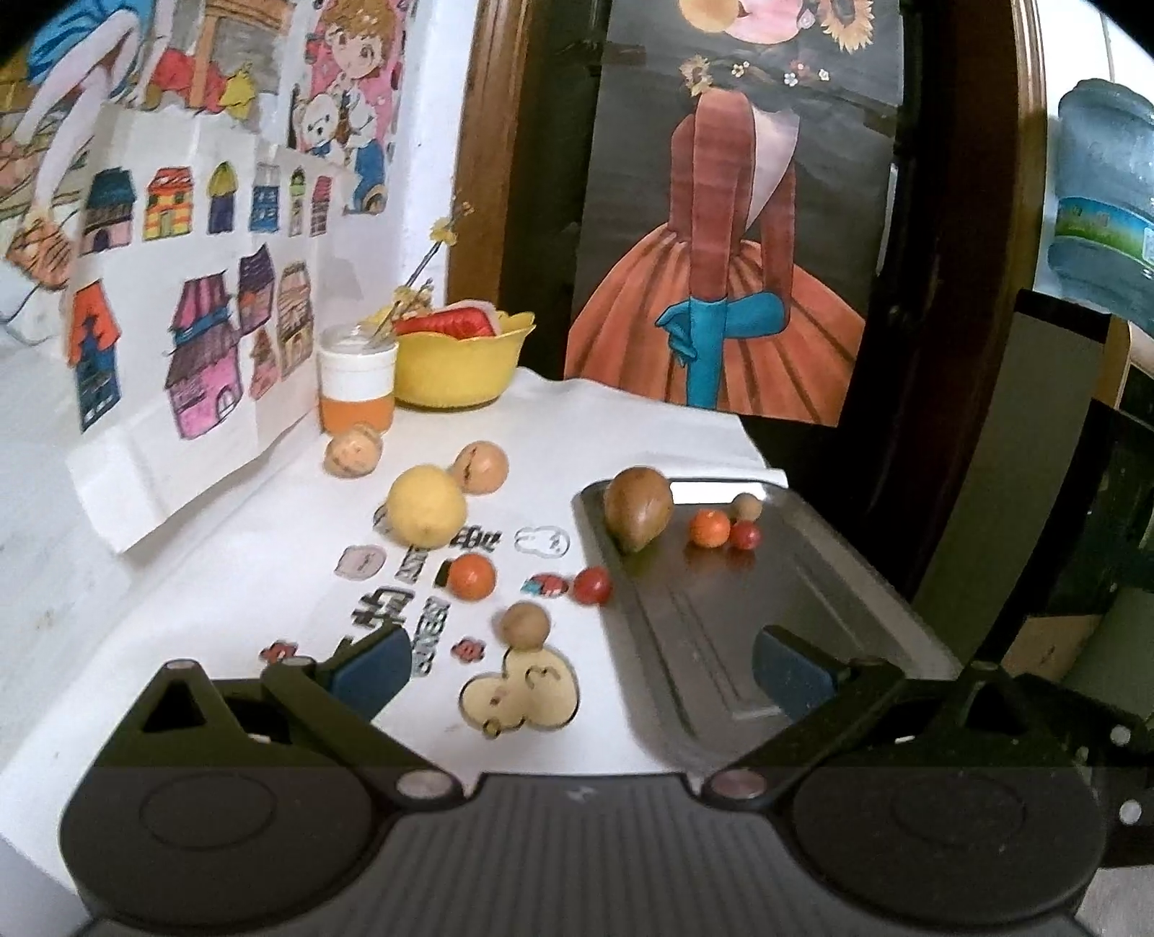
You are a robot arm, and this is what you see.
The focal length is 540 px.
In this photo, of the yellow plastic bowl near (442, 372) and the pale yellow oval fruit near (426, 509), the one closer to the camera is the pale yellow oval fruit.
In the real scene, the yellow plastic bowl near (442, 372) and the pale yellow oval fruit near (426, 509) are separated by 26.5 centimeters, point to point.
The real-world width of the brown round fruit near (523, 625) is close to 2.8 centimeters.
Width-wise, the pale yellow oval fruit near (426, 509) comes in at 5.5 centimeters.
